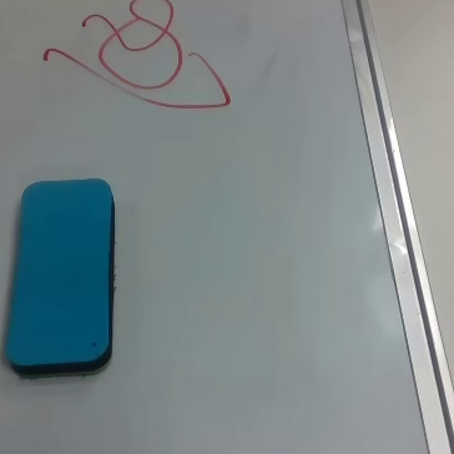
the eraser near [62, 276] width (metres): 0.060
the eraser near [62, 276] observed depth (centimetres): 45.0
